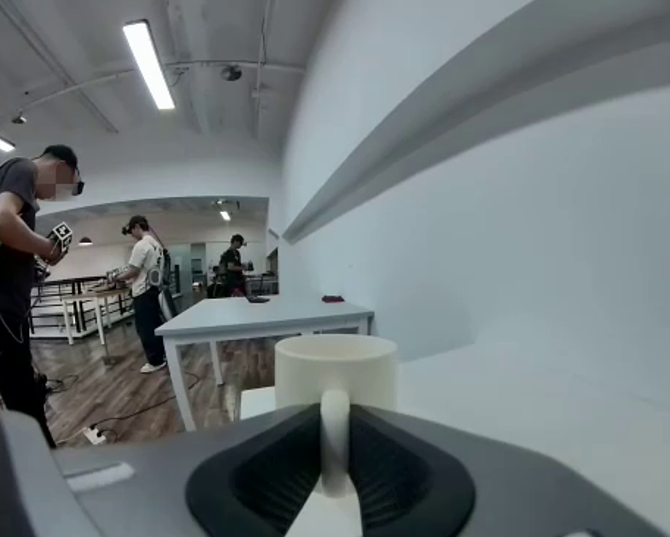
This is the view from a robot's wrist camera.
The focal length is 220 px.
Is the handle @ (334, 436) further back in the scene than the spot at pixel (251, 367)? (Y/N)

N

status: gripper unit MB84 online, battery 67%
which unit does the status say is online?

unit MB84

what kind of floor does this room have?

brown wood-look planks

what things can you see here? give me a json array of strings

["white mug", "black gripper fingers", "white table", "people wearing headgear", "ceiling light", "power strip", "cable", "wood floor", "white wall"]

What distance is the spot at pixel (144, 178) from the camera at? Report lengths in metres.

It's roughly 2.78 m from the lens.

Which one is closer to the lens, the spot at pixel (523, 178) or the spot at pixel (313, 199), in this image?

The spot at pixel (523, 178), by the look of it.

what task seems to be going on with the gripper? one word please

grasping

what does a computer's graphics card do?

it processes and renders the images that get shown on the screen.

